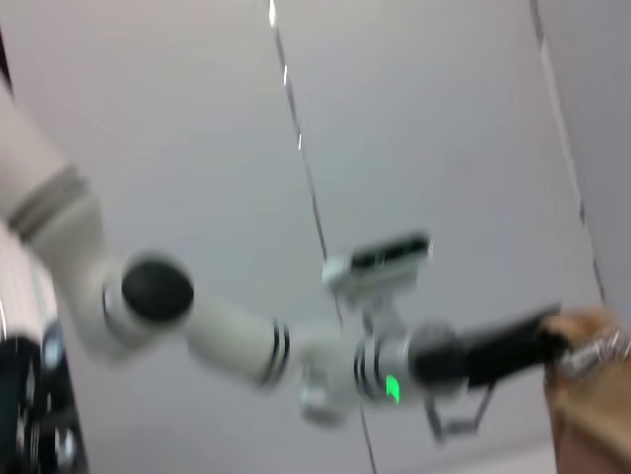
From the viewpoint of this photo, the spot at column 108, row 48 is 35.0 inches away.
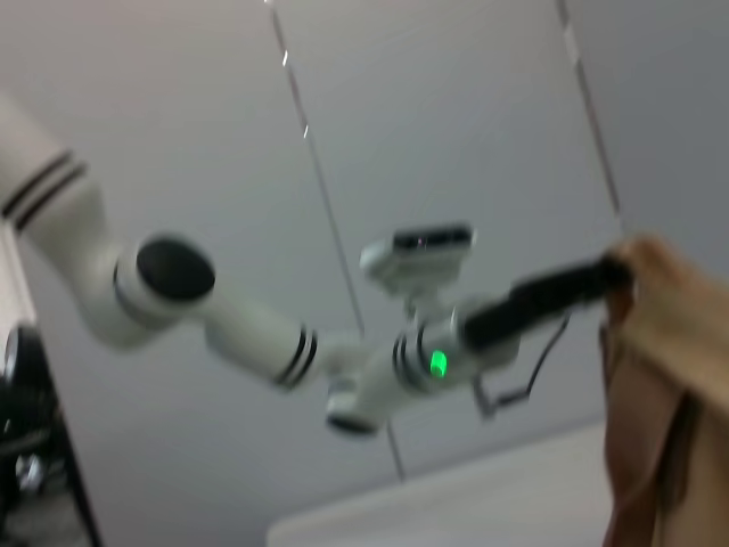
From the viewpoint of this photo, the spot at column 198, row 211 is 35.5 inches away.
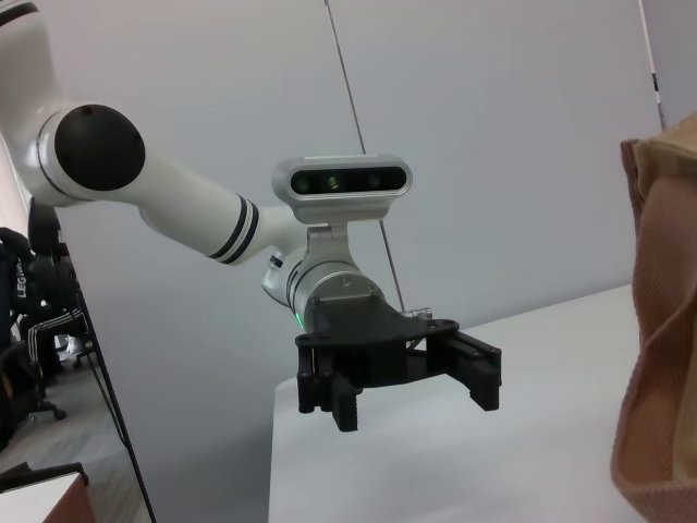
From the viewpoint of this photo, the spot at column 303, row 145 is 33.6 inches away.
